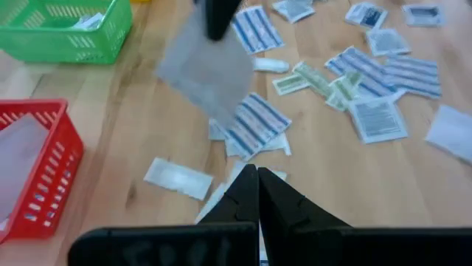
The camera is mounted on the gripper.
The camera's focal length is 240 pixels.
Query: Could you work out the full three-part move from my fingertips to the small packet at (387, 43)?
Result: Right 185 mm, then up 62 mm, then forward 237 mm
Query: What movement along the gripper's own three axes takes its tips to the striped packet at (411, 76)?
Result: Right 194 mm, then up 25 mm, then forward 189 mm
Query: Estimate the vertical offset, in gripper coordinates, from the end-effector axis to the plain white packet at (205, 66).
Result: Up 44 mm
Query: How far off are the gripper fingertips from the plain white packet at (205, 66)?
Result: Around 81 mm
